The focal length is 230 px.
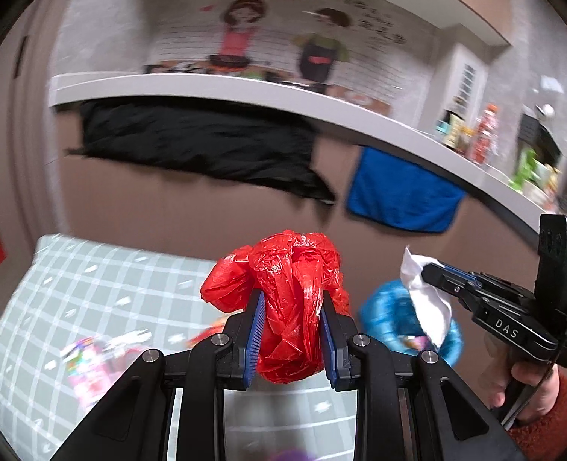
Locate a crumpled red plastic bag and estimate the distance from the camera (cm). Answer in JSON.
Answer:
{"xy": [292, 300], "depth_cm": 10.4}

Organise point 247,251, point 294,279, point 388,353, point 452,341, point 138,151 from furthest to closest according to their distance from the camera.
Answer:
point 138,151
point 452,341
point 247,251
point 294,279
point 388,353

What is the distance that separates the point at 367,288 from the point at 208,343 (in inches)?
26.91

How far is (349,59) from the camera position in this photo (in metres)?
0.778

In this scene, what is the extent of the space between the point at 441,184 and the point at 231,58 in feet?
3.146

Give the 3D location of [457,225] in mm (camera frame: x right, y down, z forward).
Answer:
(516, -18, 545)

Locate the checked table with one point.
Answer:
(81,281)

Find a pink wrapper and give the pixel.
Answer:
(89, 361)

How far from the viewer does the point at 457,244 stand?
0.540 meters

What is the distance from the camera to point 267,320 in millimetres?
106

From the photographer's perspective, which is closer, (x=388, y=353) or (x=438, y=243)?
(x=388, y=353)

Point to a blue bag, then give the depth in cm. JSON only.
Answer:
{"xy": [386, 319], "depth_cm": 37.3}

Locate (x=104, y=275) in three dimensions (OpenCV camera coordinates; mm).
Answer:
(-304, 75, 299)

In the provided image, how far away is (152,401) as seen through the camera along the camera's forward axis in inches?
1.76

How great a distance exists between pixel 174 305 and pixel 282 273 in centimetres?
27.2

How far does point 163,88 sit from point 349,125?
41.1 cm

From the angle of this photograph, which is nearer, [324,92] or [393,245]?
[393,245]

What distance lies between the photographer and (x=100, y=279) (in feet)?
0.957

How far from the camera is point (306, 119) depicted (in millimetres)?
447

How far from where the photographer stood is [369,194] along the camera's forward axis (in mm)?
508

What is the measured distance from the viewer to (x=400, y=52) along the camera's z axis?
720 millimetres
